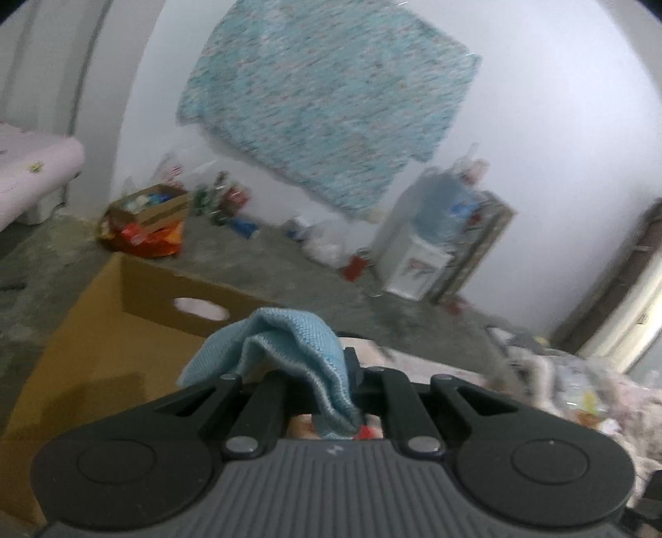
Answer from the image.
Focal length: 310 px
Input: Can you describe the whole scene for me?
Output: A black gripper in the foreground is holding a light blue cloth beside an open cardboard box. Behind it is a grey floor with bottles, bags and a smaller box along a white wall, plus a large water bottle on a white stand. A blue patterned fabric hangs on the wall, and a pile of fabric and other items sits on the right.
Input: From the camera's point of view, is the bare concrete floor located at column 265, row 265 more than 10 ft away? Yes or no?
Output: no
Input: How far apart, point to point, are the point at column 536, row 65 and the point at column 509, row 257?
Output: 4.5 ft
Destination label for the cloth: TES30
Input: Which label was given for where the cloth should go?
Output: The destination label is TES30.
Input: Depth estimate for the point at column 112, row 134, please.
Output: 2.9 ft
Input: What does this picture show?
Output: A black gripper holds a light blue knitted cloth near an open cardboard box in a cluttered room with white walls.
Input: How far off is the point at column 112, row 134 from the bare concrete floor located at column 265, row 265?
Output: 3.0 ft
